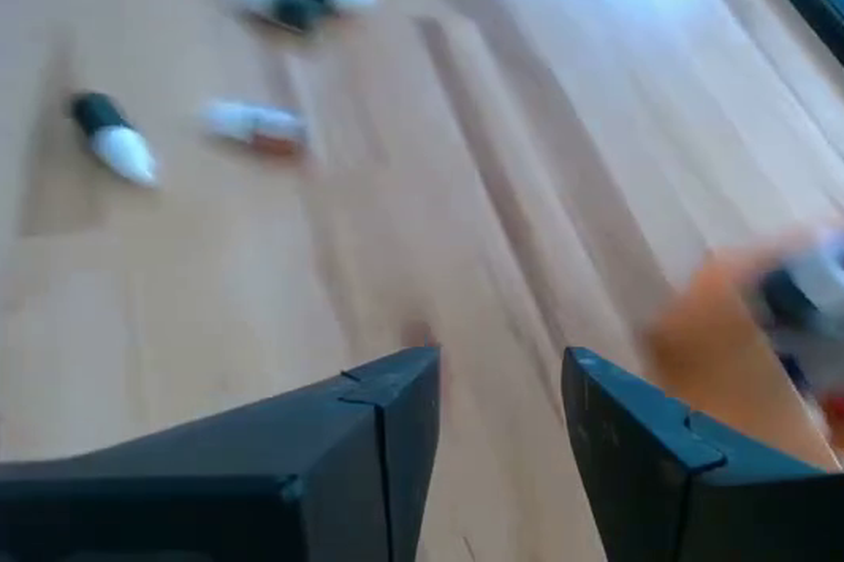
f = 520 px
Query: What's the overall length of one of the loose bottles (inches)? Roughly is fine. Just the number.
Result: 2
